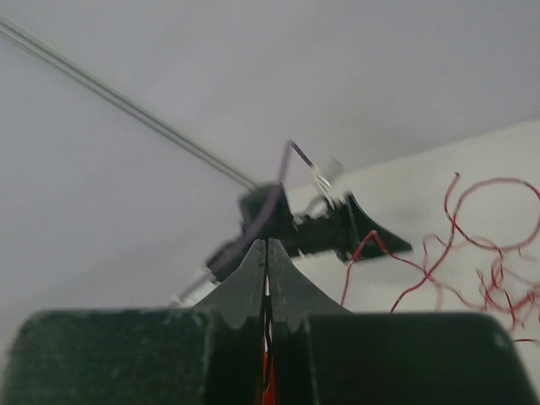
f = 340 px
How far does pixel column 228, row 17 lie from the point of view of this shot? Answer in a sentence.
Along the camera's viewing axis, pixel column 228, row 17 is 0.592 m out.

Pixel column 112, row 7 is it farther from camera than pixel column 97, row 179? True or false?
false

Determine whether pixel column 55, row 266 is positioned at a distance of less than 2 m from the camera. True or false?
true

Seen from the camera, which is farther off, pixel column 507, row 310 or pixel column 253, row 140? Answer in a sentence.
Measured from the camera, the farther of pixel column 507, row 310 and pixel column 253, row 140 is pixel column 253, row 140.

what depth is pixel column 515, row 222 at
Answer in a sentence.
As far as I can tell, pixel column 515, row 222 is 0.550 m from the camera.

